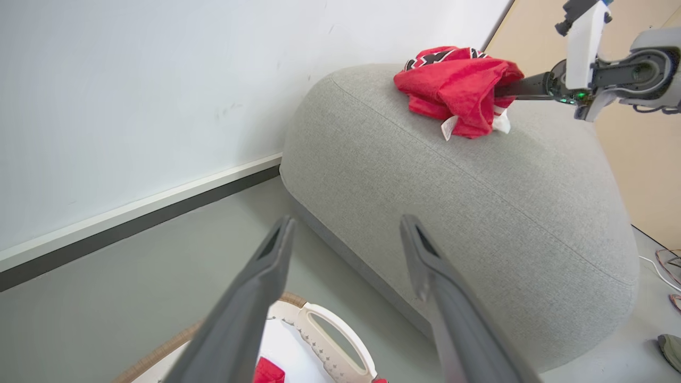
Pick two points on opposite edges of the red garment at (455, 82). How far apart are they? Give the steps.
Physical size ~ 14.0 cm
Endpoints: (413, 59), (500, 107)
Apparent size = sqrt((500 - 413)**2 + (107 - 59)**2) = 99 px
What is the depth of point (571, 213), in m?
0.31
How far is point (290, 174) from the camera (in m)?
0.49
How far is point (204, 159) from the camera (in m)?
0.48
